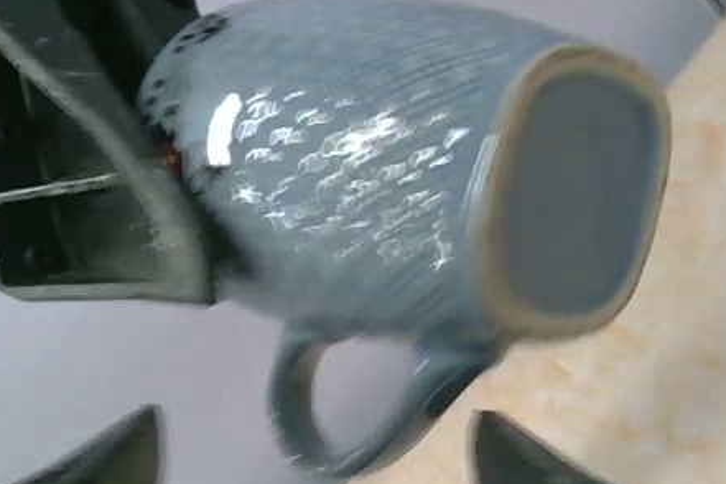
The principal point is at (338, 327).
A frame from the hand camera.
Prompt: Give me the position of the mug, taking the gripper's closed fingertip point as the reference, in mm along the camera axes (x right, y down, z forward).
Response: (15, -45, -54)

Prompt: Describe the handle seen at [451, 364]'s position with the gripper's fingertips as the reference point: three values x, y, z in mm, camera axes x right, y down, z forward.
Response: (22, -15, -36)

